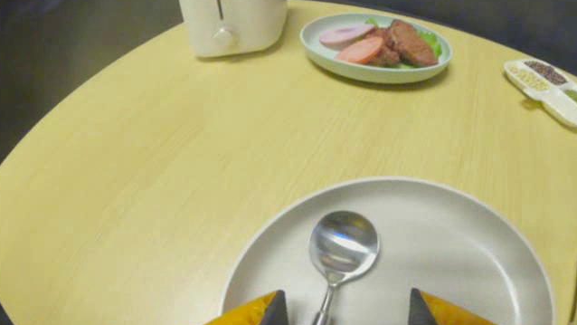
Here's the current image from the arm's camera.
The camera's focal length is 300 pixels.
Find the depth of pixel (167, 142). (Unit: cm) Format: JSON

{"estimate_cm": 30.1}

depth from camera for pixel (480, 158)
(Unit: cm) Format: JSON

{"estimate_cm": 24.6}

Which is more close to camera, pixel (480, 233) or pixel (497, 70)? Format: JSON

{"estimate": "pixel (480, 233)"}

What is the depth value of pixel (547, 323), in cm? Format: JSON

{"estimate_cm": 10.7}

